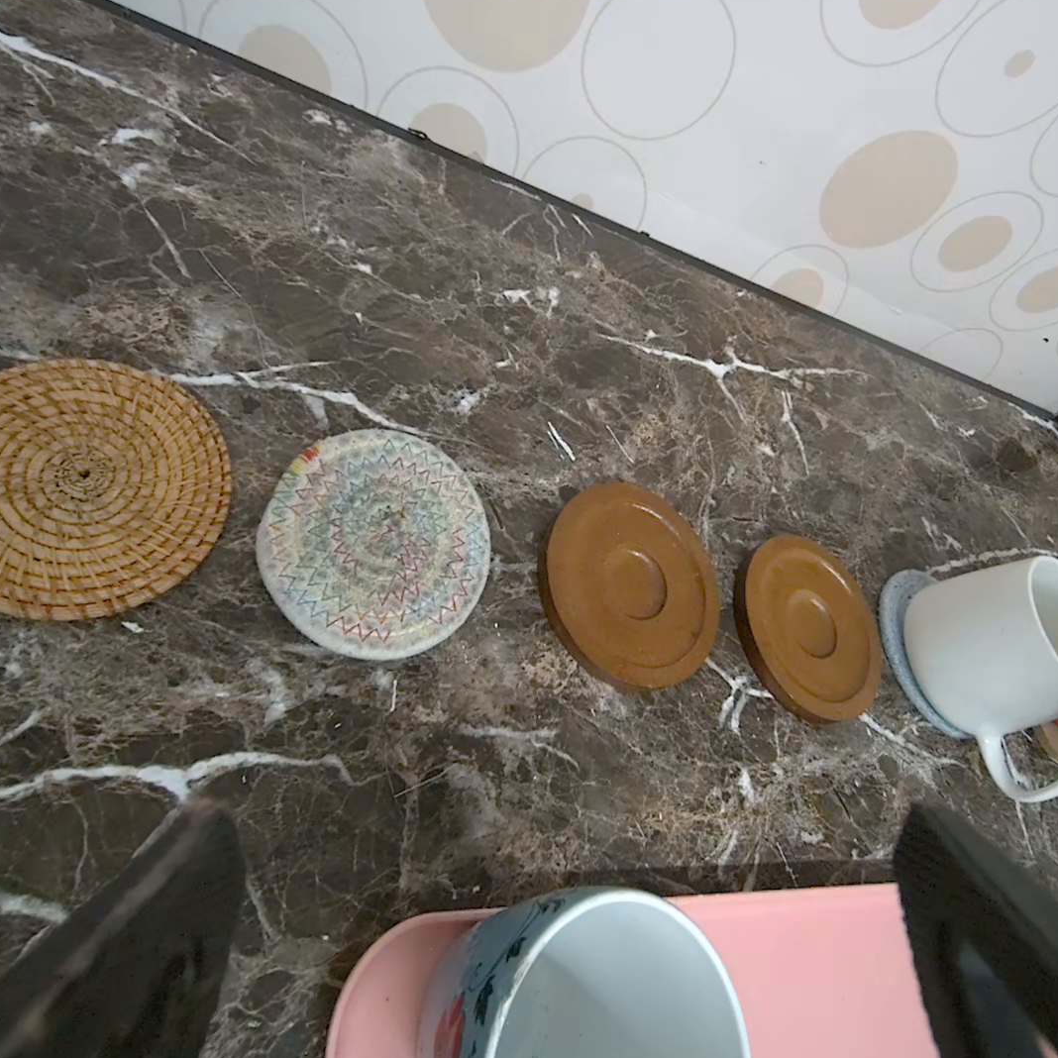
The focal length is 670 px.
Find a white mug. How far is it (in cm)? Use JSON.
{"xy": [1011, 649], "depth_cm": 38.4}
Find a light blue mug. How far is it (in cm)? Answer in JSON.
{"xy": [582, 975], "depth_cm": 23.7}
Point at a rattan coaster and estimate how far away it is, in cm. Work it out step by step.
Pixel: (67, 467)
Endpoints: (64, 360), (64, 619)
Apparent size = 619 - 360 = 259 px
Physical size ≈ 10.4 cm
Depth = focal length · physical size / apparent size = 670 · 10.4 / 259 = 26.9 cm
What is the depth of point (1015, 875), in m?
0.078
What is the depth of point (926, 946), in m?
0.089
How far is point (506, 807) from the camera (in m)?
0.292
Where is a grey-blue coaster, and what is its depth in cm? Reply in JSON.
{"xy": [912, 579], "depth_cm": 48.9}
